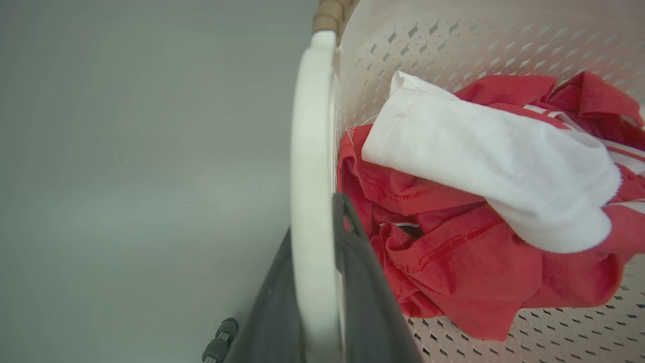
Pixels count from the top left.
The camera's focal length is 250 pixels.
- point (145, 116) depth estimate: 0.342 meters
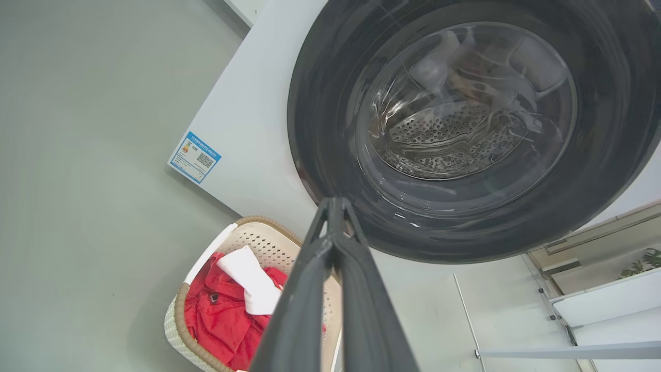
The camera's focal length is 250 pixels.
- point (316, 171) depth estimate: 0.412 meters
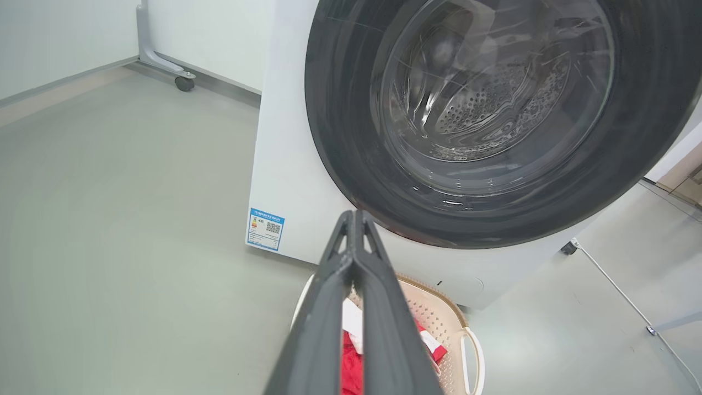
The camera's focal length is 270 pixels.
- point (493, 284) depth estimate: 0.598 meters
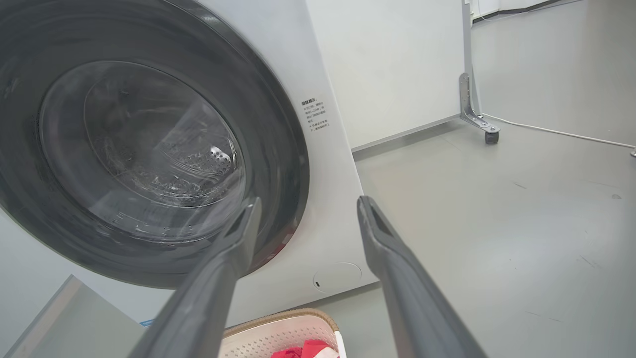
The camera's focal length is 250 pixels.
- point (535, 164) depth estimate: 0.751 meters
